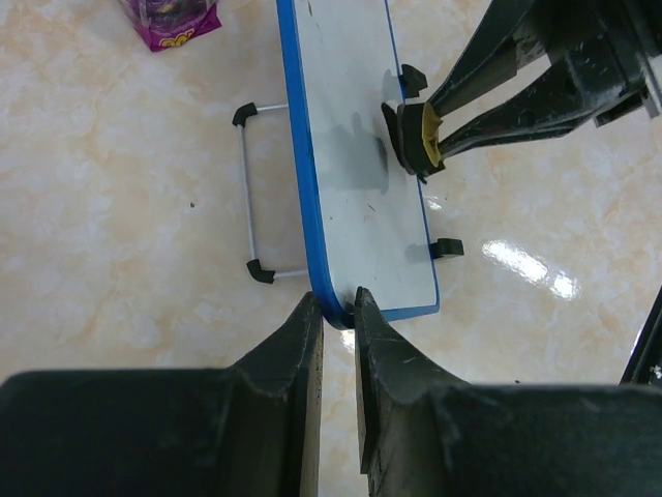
Question: Figure out whether the surface at x=450, y=181 or the surface at x=602, y=67 is nearer the camera.
Answer: The surface at x=602, y=67

Question: If I'm looking through this camera, how far away is the surface at x=136, y=293? No need to be exact. Write numbers in words.
Answer: Thirty-three centimetres

Question: Estimate how far from the lens the surface at x=145, y=194 is. No need to be exact. Write numbers in words.
Answer: Thirty-four centimetres

Question: Report the depth value at the surface at x=458, y=296. No need to be exact. Write numbers in words.
Answer: Thirty-three centimetres

Question: Camera-to-surface at x=544, y=150 range? No need to be exact. Write numbers in words.
Answer: Thirty-six centimetres

Question: how far away is the surface at x=555, y=312 from the camera in this shot
No need to be exact. Write numbers in words.
Answer: Thirty-three centimetres

Question: how far away is the surface at x=602, y=67 from the surface at x=145, y=194
No need to be exact. Write numbers in words.
Answer: Thirty-three centimetres

